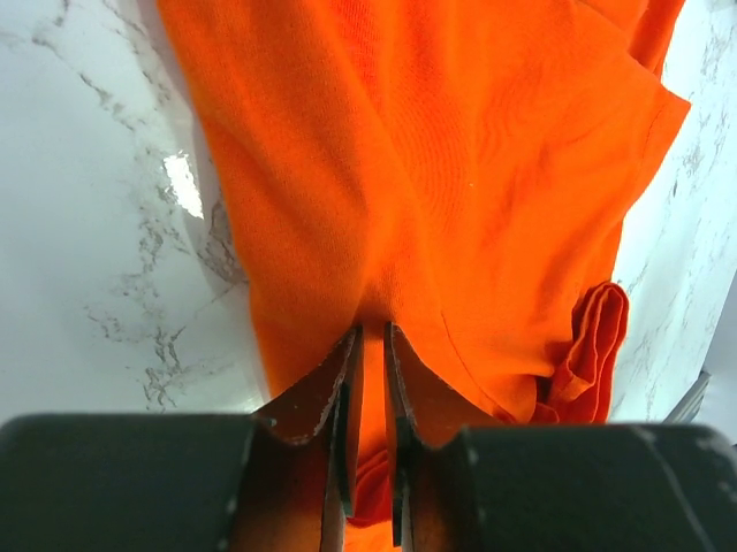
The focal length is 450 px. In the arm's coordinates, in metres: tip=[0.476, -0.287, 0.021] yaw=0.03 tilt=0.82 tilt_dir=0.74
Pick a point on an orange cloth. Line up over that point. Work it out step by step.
Orange cloth: pixel (433, 163)
Spot straight below the gripper: (369, 334)
Offset right in the image ≈ 0.031 m
Offset up in the image ≈ 0.052 m
Image right, in the arm's axes = (cos(yaw), sin(yaw)) = (cos(0.03), sin(0.03)) = (1.000, 0.030)
Image up, in the arm's axes = (-sin(yaw), cos(yaw)) = (-0.030, 1.000)
Move = offset right * image right + offset up * image up = 0.031 * (1.000, 0.030) + 0.052 * (-0.030, 1.000) = (0.029, 0.053) m
Target = tip + move = (0.476, -0.287) + (0.029, 0.053) = (0.505, -0.234) m
Length of the move = sqrt(0.029^2 + 0.053^2) = 0.060 m
Lined up already (within 0.02 m)? 0.060 >= 0.02, so no
